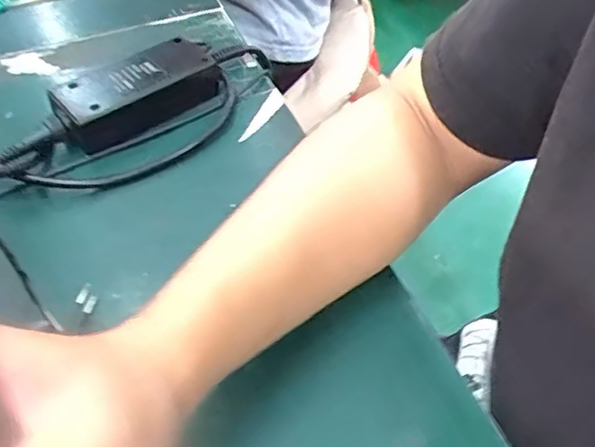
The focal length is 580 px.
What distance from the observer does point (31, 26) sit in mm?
551

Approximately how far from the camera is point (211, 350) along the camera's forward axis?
0.233 meters

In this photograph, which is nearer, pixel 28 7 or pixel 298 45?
pixel 28 7

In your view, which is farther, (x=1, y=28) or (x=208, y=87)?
(x=1, y=28)

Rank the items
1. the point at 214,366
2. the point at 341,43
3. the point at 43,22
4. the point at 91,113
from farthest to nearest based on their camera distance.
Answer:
the point at 341,43 → the point at 43,22 → the point at 91,113 → the point at 214,366

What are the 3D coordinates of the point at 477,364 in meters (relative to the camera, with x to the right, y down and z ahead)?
(0.139, 0.109, 0.449)

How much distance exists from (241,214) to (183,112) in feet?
0.571

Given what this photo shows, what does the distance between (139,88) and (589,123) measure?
296 mm

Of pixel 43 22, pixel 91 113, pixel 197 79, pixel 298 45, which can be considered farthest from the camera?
pixel 298 45

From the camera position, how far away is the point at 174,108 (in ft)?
1.438

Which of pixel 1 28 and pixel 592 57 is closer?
pixel 592 57

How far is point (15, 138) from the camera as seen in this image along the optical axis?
0.452 metres

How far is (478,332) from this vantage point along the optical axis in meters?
0.473

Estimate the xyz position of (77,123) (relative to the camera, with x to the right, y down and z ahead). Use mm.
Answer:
(-152, -70, 403)

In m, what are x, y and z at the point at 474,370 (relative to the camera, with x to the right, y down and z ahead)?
(0.136, 0.113, 0.446)

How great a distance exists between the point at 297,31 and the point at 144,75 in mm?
450

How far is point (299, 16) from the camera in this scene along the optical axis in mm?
832

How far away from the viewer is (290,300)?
27.8 centimetres

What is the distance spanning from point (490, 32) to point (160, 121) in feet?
0.796

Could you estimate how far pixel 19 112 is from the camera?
44.8cm

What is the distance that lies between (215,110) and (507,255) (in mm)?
240

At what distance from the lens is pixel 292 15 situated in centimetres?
82.4

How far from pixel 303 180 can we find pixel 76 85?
0.689ft
